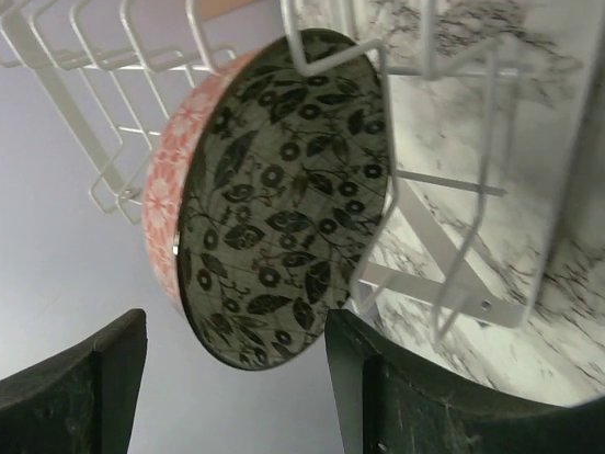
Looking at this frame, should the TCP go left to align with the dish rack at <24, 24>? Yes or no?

Yes

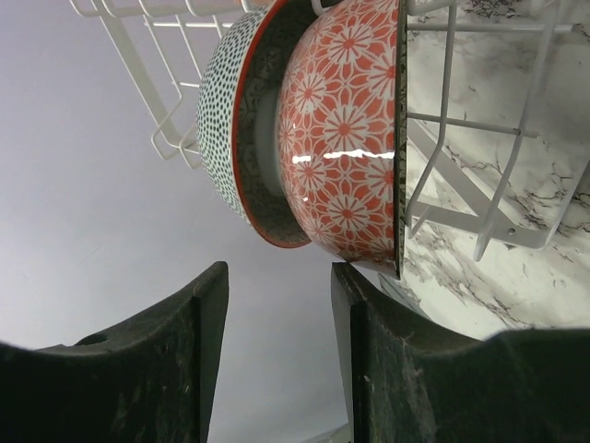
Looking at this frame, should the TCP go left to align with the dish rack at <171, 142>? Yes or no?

Yes

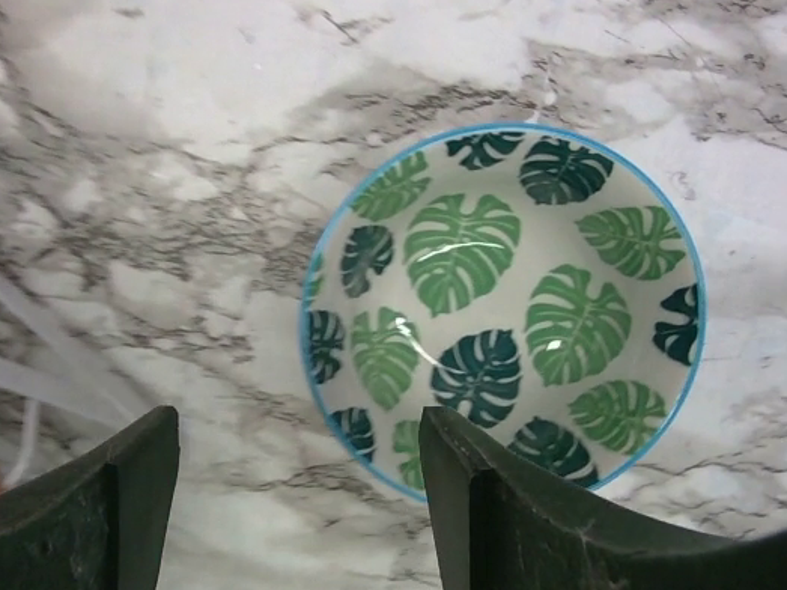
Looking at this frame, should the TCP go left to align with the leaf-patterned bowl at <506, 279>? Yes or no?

No

